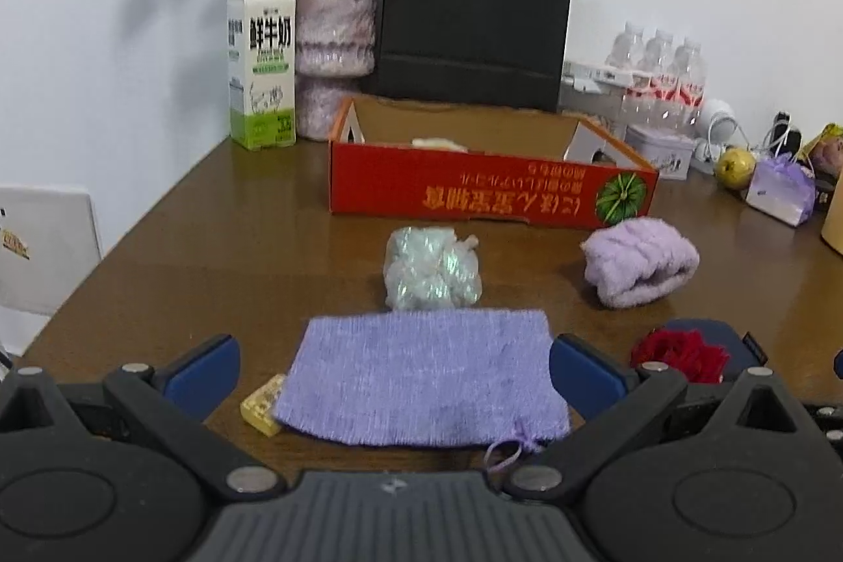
- Measured side to side, is the iridescent crumpled packet larger than 4 cm? Answer yes or no.
- yes
- Ranking the small yellow block and the milk carton by distance from the camera, which comes out farther? Reply in plain English.
- That would be the milk carton.
- Not the pixel distance, the real one: how far is the small yellow block at (x=263, y=405) from the brown wooden table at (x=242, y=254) (centimeters)? Reply in plain English.
- About 17.9 cm apart.
- Which is more close to camera, the black paper bag or the lavender knit pouch? Reply in plain English.
- Should be the lavender knit pouch.
